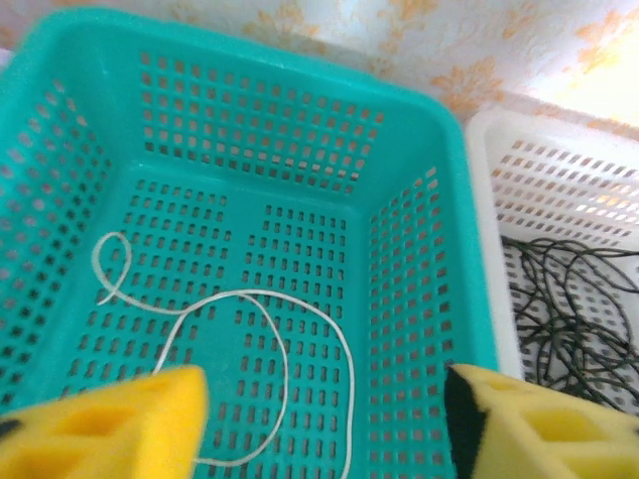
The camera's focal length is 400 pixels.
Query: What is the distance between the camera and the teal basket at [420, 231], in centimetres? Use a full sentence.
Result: The teal basket at [420, 231] sits 26 cm from the camera.
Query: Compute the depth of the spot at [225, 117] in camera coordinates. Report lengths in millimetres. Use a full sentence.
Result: From the viewpoint of this photo, the spot at [225, 117] is 280 mm away.
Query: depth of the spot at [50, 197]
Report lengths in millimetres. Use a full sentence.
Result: From the lens, the spot at [50, 197] is about 221 mm away.
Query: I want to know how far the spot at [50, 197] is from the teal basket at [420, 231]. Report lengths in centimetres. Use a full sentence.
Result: The 3D distance between the spot at [50, 197] and the teal basket at [420, 231] comes to 22 cm.
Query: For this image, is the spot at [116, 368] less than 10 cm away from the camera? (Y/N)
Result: N
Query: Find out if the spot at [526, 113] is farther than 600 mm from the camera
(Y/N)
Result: N
